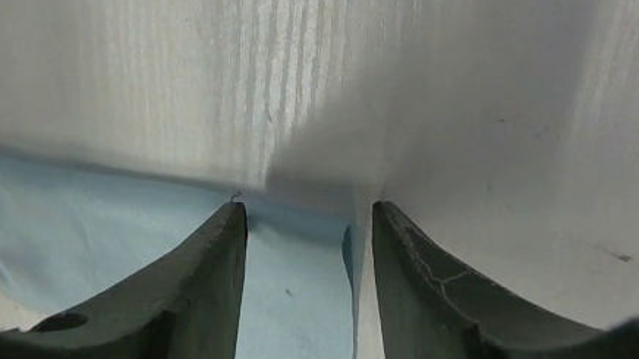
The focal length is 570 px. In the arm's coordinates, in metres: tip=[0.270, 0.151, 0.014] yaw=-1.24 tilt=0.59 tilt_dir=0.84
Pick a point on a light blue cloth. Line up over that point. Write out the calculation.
Light blue cloth: pixel (63, 233)
Where the gripper would land: (318, 200)
Gap right in the picture: about -0.089 m
Gap up in the picture: about -0.026 m
Picture right, in the arm's axes = (cos(yaw), sin(yaw)) = (cos(-1.24), sin(-1.24)) = (0.325, -0.946)
Picture up, in the arm's axes = (-sin(yaw), cos(yaw)) = (0.946, 0.325)
Move = gap right * picture right + gap up * picture up = -0.089 * (0.325, -0.946) + (-0.026) * (0.946, 0.325) = (-0.054, 0.076) m
New position = tip + move = (0.270, 0.151) + (-0.054, 0.076) = (0.216, 0.227) m
Length of the move = sqrt((-0.054)^2 + 0.076^2) = 0.093 m
Lined up to begin with (within 0.02 m)? 0.093 >= 0.02, so no
